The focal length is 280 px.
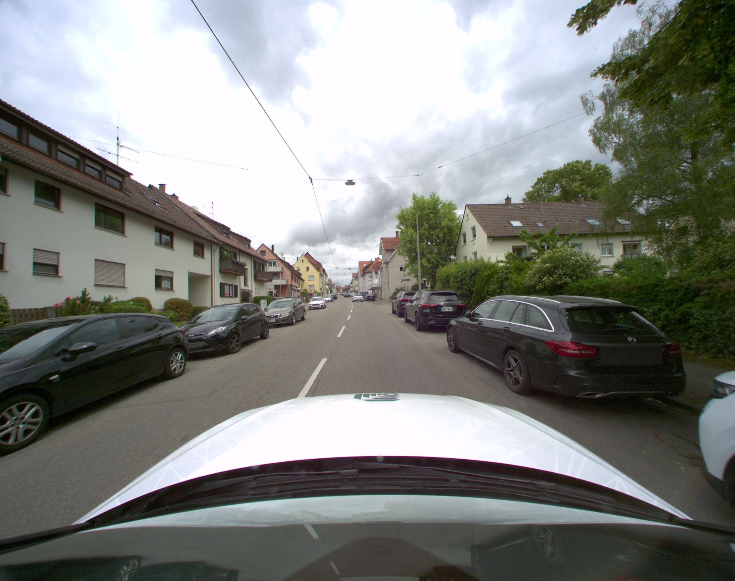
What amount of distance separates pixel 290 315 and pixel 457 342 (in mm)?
10074

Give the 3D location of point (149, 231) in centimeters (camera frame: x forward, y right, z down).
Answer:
(1645, -1338, -337)

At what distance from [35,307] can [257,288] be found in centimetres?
2454

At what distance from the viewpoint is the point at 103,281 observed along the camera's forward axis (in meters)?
13.4

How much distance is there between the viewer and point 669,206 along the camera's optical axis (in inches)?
655

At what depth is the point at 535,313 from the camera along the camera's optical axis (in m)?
4.03

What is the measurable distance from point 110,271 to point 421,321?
15.7m

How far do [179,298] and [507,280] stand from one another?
20.3m

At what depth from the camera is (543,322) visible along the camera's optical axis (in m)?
3.73

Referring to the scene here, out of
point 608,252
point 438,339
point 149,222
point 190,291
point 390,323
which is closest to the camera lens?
point 438,339

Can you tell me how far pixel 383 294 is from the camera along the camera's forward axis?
189 ft

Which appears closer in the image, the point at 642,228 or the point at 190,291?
the point at 642,228

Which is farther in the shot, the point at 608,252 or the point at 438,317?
the point at 608,252

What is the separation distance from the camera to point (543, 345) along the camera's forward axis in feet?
11.8

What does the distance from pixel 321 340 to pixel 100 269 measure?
42.0 feet

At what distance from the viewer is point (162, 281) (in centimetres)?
1759

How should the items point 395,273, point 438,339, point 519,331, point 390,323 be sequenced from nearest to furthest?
1. point 519,331
2. point 438,339
3. point 390,323
4. point 395,273

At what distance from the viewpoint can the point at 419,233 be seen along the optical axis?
3737 centimetres

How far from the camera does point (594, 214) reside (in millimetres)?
29605

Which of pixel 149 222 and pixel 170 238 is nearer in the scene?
pixel 149 222

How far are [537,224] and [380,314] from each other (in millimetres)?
20550

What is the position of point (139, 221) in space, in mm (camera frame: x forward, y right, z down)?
(15747, -13365, -3808)

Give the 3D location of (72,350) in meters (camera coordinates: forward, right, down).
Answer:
(3.72, -4.06, 0.82)
